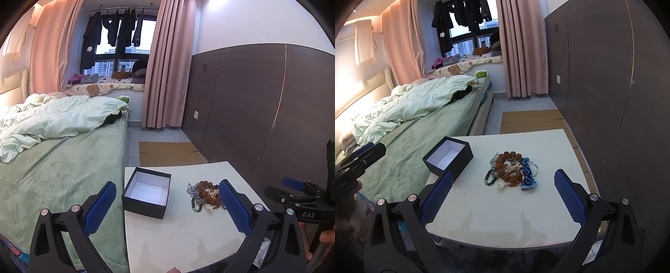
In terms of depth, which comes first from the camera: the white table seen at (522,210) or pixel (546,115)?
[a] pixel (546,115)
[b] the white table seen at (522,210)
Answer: b
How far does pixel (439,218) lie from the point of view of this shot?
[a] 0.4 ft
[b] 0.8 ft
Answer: b
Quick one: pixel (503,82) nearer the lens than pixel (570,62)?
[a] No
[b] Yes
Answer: a
